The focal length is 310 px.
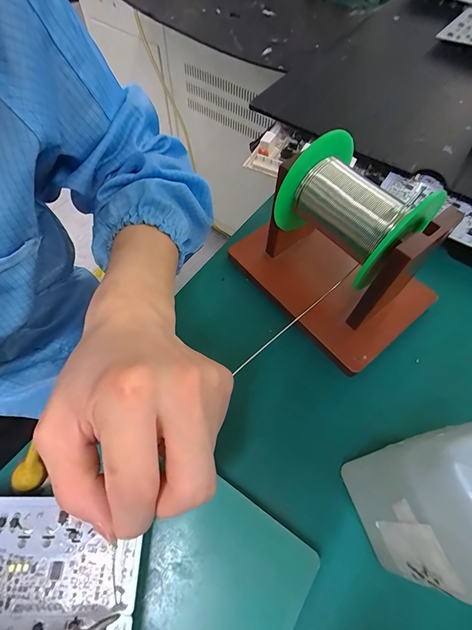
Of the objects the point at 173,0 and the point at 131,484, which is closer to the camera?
the point at 131,484

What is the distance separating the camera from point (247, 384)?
219mm

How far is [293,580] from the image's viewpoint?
0.159 metres

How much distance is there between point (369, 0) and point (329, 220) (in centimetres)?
82.3

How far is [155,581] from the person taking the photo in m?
0.159

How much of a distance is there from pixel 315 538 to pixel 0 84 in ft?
0.987

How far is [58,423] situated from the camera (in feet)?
0.460

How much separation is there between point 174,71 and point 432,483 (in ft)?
3.226

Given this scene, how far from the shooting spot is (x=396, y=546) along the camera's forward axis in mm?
140

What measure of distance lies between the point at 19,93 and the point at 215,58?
2.363 feet

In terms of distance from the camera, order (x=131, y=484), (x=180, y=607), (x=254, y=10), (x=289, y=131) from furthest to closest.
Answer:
(x=254, y=10)
(x=289, y=131)
(x=180, y=607)
(x=131, y=484)

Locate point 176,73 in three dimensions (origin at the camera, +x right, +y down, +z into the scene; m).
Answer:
(-0.151, -0.613, 0.786)

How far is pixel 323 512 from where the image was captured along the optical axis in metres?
0.178

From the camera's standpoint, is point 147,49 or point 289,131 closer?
point 289,131

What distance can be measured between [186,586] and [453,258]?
297mm

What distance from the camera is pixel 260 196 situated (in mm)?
898

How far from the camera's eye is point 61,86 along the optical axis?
0.208m

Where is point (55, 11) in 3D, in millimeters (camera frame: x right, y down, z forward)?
(-113, -191, 194)

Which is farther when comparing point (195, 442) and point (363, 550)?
point (363, 550)

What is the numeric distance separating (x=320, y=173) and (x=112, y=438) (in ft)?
0.610

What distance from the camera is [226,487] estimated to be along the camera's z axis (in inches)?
7.03

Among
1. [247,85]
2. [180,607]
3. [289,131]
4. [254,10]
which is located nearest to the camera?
[180,607]

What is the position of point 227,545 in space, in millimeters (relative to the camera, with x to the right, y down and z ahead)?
(-4, 125, 169)
